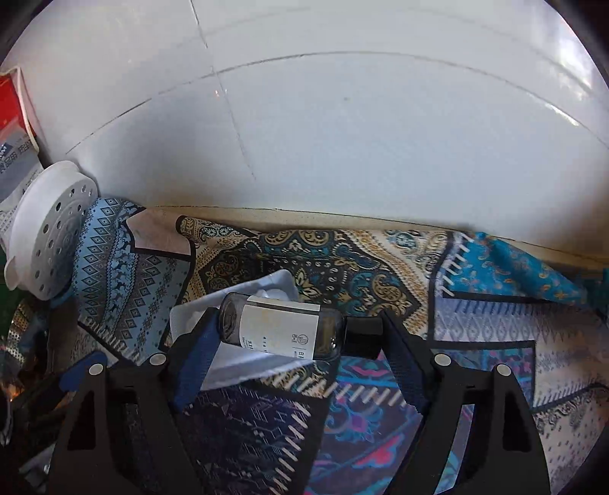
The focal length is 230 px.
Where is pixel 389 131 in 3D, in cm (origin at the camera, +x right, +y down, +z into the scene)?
(7.4, -9.7, 16.2)

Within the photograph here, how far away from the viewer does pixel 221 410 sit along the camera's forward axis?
0.517ft

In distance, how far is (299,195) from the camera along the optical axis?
25.1 cm

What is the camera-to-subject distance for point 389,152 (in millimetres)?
178

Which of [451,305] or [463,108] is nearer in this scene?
[463,108]

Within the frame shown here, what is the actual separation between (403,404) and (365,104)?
0.767ft

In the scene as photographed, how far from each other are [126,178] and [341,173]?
33.9 cm

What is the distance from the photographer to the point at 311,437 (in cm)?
13.7

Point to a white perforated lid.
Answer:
[50, 229]

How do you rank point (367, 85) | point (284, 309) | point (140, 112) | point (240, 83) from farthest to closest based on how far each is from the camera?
point (140, 112) > point (240, 83) > point (367, 85) > point (284, 309)

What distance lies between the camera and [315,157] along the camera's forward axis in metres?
0.207

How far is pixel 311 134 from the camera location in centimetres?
18.8

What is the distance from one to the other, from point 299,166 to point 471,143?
0.535 feet

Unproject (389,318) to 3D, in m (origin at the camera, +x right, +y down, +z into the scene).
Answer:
(0.041, 0.030, 0.097)

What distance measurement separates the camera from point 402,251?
213 mm

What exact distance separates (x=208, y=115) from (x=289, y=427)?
28.6 cm

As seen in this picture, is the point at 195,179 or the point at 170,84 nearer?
the point at 170,84

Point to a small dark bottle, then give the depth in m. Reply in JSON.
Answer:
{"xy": [282, 329], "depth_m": 0.101}

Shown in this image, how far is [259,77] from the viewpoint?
152 mm

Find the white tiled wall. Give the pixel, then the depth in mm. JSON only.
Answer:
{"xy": [343, 133], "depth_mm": 178}
